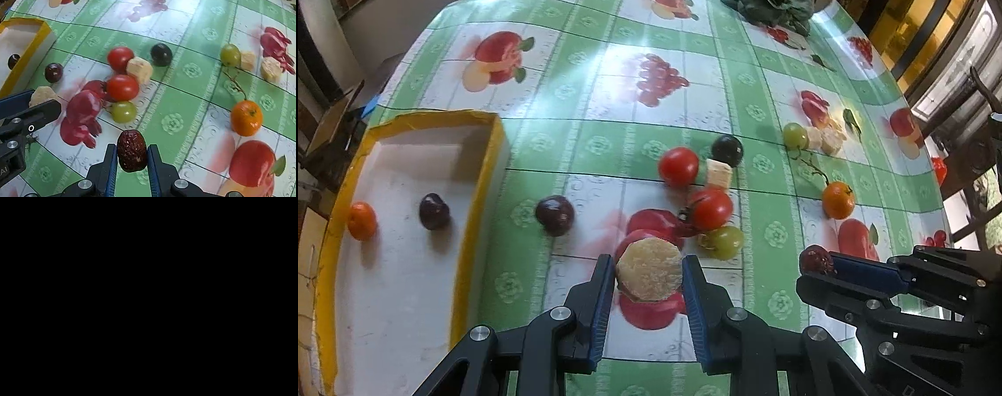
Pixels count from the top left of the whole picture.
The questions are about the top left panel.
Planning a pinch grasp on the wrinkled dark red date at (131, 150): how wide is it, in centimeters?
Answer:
1.9cm
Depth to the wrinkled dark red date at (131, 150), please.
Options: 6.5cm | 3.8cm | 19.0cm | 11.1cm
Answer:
11.1cm
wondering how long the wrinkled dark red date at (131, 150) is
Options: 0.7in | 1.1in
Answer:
1.1in
